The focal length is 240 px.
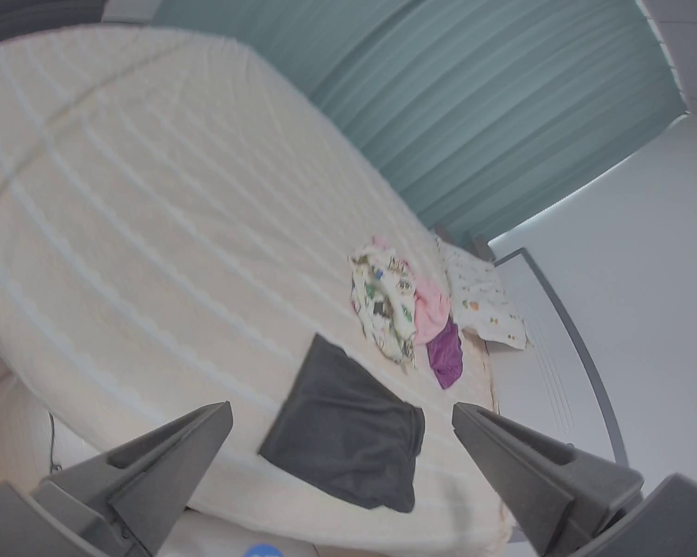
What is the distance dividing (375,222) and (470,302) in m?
0.55

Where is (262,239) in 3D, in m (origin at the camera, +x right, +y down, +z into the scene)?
(-0.154, -0.071, 0.415)

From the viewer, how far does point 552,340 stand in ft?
2.81

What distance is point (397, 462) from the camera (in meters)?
0.34

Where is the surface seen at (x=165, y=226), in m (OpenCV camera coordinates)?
(-0.256, -0.076, 0.285)

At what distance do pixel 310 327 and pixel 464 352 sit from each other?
0.75 meters

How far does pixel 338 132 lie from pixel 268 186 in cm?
85.7

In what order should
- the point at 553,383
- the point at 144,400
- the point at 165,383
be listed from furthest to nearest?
the point at 553,383 > the point at 165,383 > the point at 144,400

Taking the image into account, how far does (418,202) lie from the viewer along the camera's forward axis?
1723 millimetres

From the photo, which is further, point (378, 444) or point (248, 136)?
point (248, 136)

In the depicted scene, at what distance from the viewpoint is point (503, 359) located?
984 millimetres

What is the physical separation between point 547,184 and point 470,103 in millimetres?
794

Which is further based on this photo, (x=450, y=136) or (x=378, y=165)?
(x=378, y=165)

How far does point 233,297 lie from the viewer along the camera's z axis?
32.0 cm

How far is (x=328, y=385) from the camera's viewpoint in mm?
340

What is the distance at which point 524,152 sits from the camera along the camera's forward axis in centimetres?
130.5

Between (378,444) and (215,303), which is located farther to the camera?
(378,444)

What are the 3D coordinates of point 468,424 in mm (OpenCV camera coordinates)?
(45, 53, 74)

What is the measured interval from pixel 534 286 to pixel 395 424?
3.961 ft

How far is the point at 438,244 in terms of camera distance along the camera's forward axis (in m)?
1.39

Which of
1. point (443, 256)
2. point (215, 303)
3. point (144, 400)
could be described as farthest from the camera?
point (443, 256)

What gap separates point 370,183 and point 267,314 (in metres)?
0.89

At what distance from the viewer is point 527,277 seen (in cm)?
120.1
